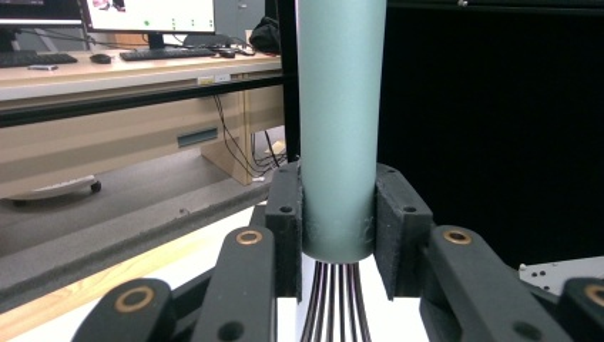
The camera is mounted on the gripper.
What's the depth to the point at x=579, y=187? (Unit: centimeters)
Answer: 67.4 cm or so.
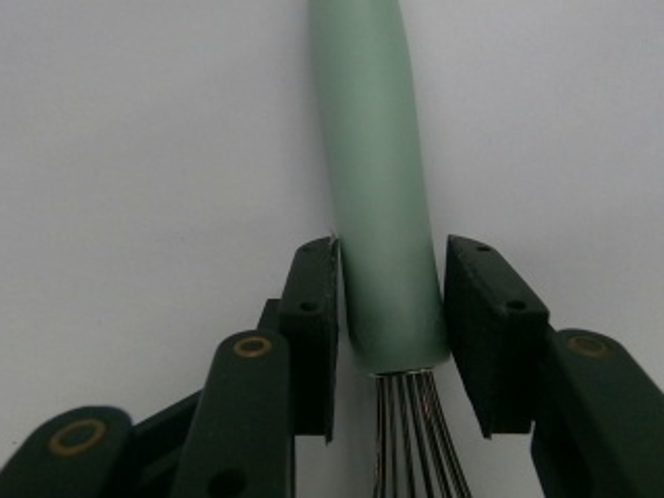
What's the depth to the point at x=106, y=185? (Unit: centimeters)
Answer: 12.5 cm or so.
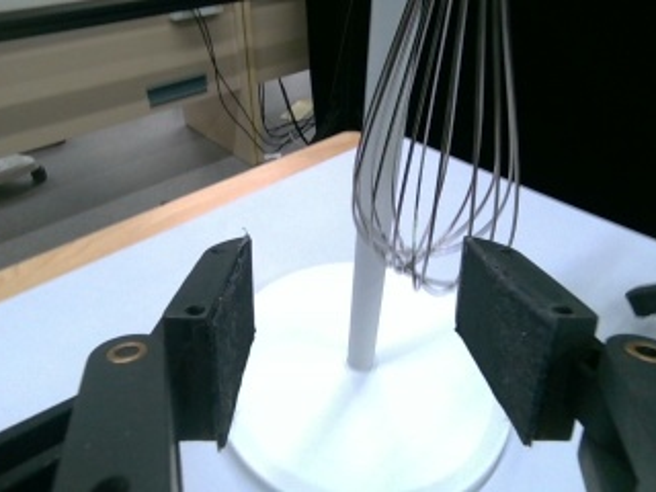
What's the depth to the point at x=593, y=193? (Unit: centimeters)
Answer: 87.0 cm or so.
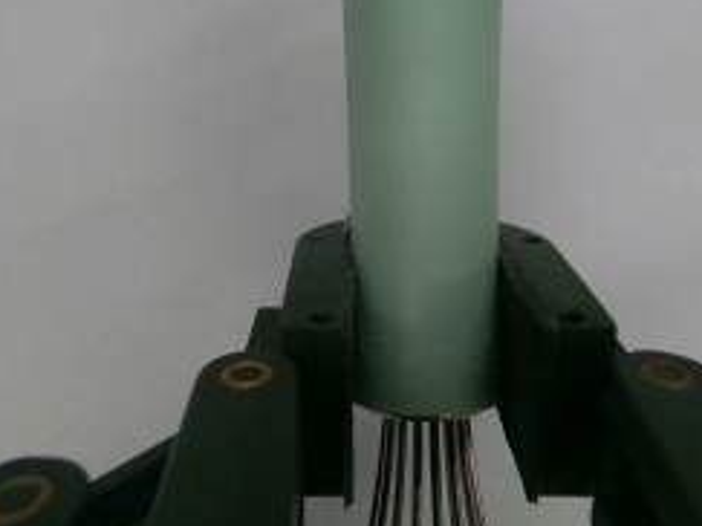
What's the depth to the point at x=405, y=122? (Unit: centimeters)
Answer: 8.4 cm or so.
